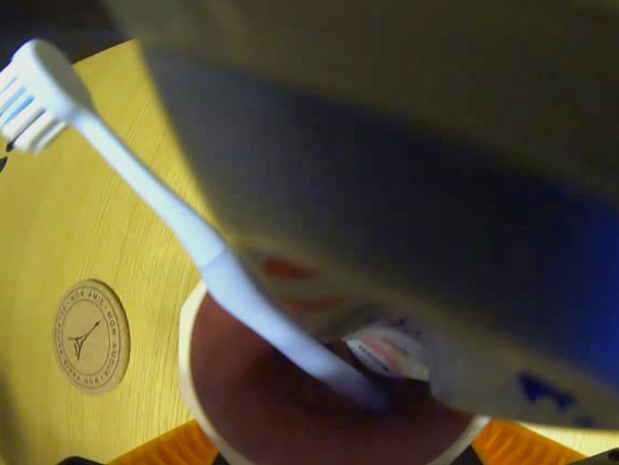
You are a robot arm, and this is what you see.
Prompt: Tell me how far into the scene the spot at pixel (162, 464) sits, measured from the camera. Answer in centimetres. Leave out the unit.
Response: 7.7

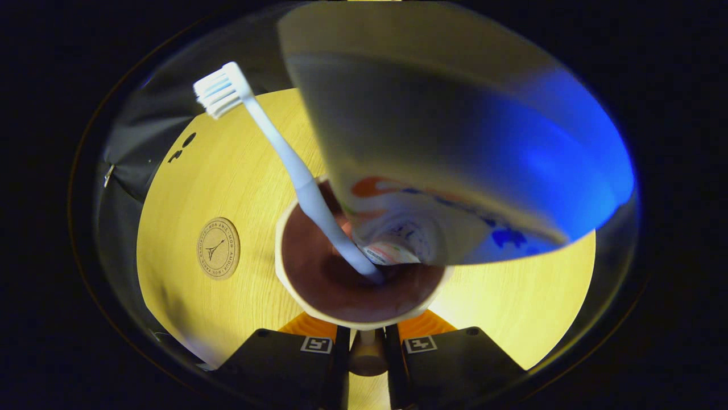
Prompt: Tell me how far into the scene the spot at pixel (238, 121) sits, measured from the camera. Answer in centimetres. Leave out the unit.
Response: 26.1

